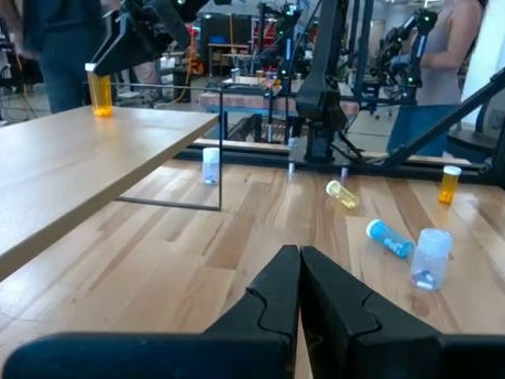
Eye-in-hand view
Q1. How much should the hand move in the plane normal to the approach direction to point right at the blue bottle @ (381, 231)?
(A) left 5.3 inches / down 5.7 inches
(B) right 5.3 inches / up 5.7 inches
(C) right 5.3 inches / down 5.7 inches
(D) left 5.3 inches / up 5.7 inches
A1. (C)

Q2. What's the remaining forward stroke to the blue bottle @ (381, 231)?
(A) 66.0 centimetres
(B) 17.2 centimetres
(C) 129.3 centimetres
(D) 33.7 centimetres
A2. (D)

